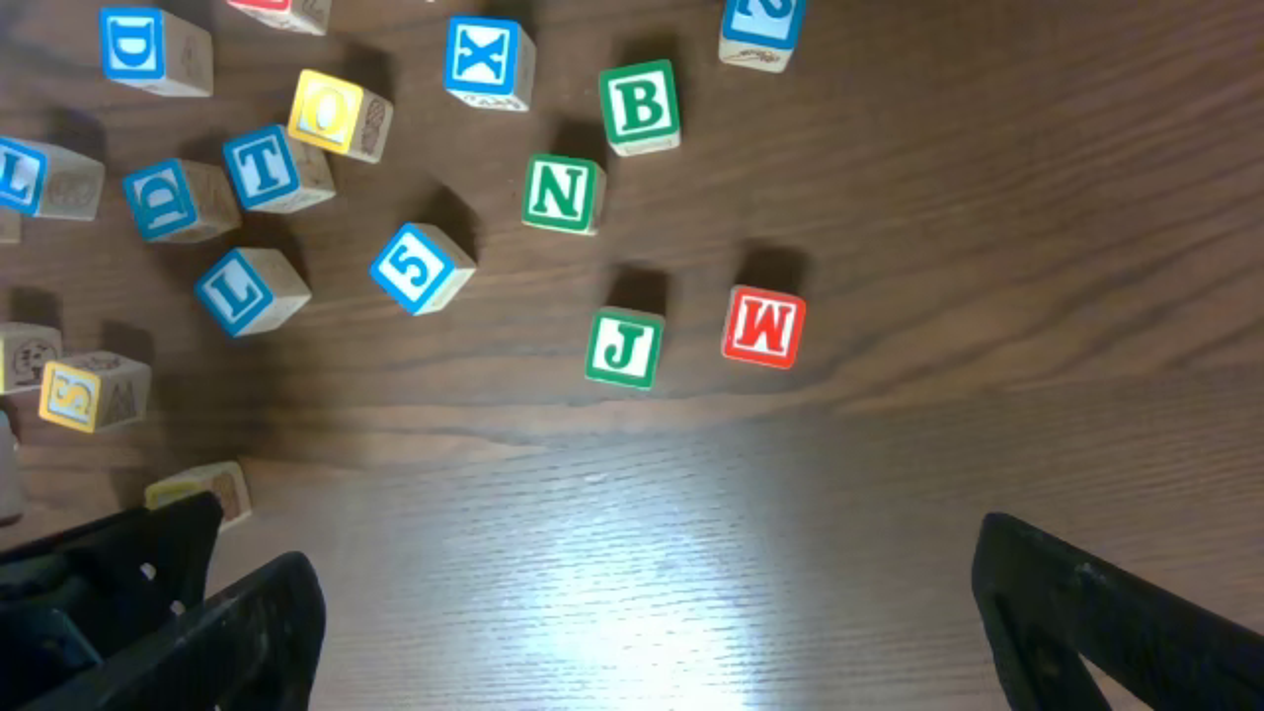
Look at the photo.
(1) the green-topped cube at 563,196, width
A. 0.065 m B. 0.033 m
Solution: B
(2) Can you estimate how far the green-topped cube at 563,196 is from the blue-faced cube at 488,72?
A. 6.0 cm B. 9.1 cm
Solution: A
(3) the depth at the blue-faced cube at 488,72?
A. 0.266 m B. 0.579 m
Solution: A
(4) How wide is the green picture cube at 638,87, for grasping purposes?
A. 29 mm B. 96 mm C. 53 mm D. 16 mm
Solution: A
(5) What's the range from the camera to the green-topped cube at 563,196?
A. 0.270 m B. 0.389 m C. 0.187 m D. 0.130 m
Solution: A
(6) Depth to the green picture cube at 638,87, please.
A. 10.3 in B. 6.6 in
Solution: A
